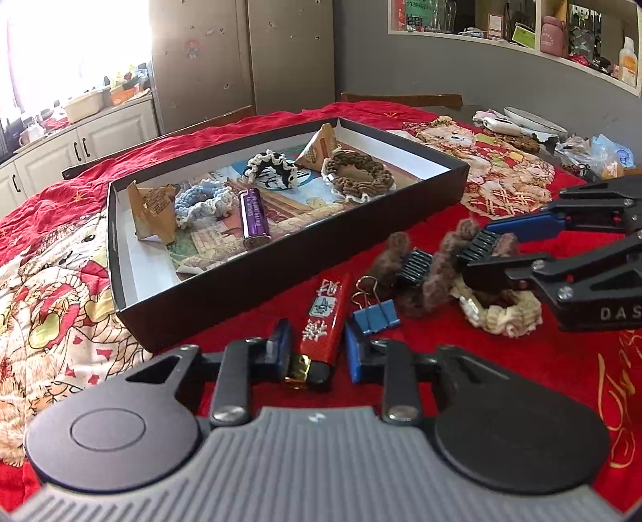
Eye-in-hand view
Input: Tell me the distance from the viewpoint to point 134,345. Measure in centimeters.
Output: 15.9
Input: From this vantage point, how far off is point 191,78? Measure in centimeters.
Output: 104.7
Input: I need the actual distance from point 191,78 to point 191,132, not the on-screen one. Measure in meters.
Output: 0.727
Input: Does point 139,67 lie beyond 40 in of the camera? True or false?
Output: true
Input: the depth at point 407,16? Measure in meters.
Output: 0.933
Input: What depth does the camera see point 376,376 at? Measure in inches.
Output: 3.8
